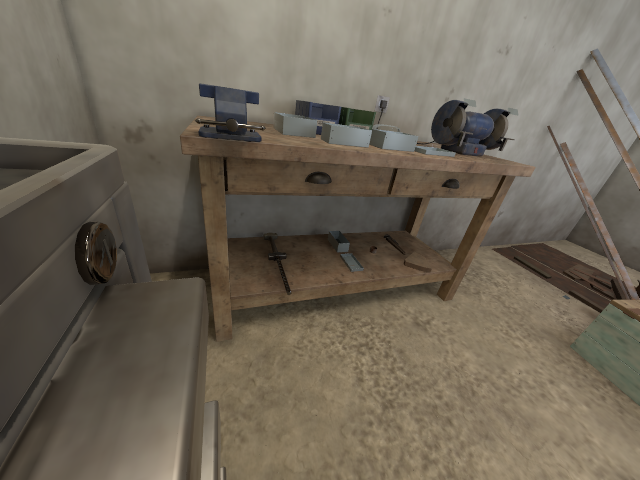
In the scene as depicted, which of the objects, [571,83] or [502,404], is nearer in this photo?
[502,404]

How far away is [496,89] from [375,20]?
977mm

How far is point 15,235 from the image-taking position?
0.179 ft

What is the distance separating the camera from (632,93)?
2.05 meters

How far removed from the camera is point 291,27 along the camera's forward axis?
1.10 metres

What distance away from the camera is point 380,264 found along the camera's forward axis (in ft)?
4.66

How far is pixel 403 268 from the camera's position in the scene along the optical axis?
4.644ft

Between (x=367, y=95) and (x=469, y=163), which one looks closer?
(x=469, y=163)

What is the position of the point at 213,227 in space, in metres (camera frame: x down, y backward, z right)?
(-0.043, -0.848, -0.367)

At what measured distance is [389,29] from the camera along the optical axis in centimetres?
123.6

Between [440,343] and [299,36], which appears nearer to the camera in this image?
[299,36]

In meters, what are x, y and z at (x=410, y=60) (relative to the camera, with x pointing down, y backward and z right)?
(-0.979, -1.342, 0.493)

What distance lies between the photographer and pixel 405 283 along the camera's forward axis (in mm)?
1401

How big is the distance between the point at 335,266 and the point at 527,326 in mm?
1243

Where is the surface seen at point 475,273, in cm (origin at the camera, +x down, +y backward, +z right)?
(26.6, -195.8, 123.7)

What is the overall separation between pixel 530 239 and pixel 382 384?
2649 mm

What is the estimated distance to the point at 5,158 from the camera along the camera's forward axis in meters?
0.10

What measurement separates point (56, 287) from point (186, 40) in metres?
1.35

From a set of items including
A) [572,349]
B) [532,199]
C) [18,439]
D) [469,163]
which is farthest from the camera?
[532,199]

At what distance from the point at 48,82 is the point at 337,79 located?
44.03 inches

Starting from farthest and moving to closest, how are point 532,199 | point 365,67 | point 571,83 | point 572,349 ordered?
point 532,199, point 571,83, point 572,349, point 365,67

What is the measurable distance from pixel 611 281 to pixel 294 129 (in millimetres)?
2943

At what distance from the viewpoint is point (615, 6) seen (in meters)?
1.59
